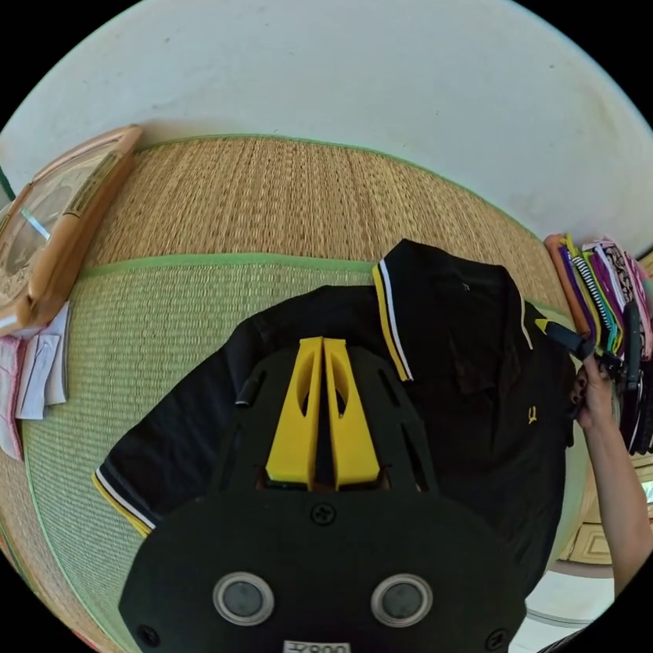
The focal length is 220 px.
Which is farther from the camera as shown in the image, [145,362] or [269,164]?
[269,164]

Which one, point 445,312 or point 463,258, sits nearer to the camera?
point 445,312

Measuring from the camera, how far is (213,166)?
215mm

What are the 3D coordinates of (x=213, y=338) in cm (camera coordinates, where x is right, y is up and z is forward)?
(-8.6, -0.7, 15.4)

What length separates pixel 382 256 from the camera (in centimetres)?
22.0

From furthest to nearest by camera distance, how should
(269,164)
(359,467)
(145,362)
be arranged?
(269,164) → (145,362) → (359,467)

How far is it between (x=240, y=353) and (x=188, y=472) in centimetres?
9.5

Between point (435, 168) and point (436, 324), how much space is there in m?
0.332

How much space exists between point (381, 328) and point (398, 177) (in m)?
0.261

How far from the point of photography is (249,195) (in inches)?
8.18

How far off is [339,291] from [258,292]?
6.6cm

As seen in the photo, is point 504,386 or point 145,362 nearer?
point 145,362

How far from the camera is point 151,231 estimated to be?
17.0 cm

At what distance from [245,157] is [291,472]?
0.330 meters

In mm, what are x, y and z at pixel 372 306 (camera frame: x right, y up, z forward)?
(39, 17, 183)

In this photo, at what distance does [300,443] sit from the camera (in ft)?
0.217

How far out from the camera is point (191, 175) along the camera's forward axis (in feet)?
0.666

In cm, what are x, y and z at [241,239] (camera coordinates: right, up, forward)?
(-7.8, 8.1, 18.8)

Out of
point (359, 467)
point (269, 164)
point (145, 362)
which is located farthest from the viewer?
point (269, 164)

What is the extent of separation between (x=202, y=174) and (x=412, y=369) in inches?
12.33

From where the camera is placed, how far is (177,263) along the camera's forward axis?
0.536ft

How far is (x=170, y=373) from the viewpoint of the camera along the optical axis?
5.41 inches

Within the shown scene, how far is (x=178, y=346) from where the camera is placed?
145 mm
